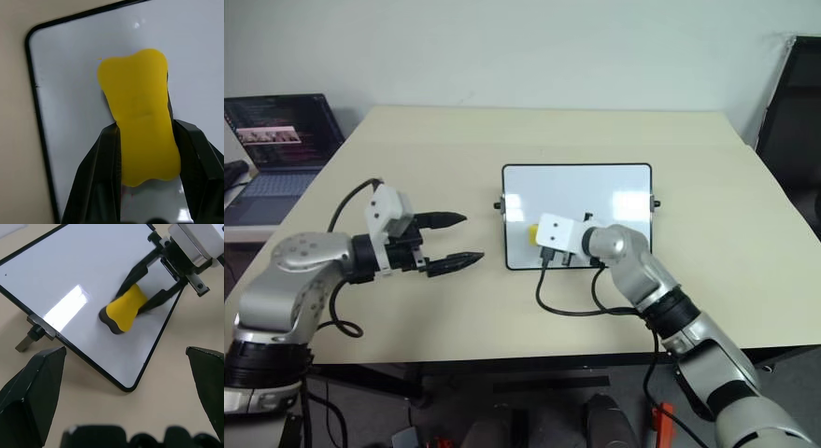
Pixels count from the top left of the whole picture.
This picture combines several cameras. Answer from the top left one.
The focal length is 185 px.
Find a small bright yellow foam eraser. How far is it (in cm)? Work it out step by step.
Location: (139, 119)
Edges: (129, 55), (154, 178)
Size in pixels = √((154 − 129)² + (178 − 55)²) = 126 px
True size ≈ 6.0 cm
Distance = focal length × true size ÷ size in pixels = 185 × 6.0 ÷ 126 = 8.8 cm
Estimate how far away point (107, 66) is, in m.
0.094
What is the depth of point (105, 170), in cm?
6.4
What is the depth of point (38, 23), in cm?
13.1
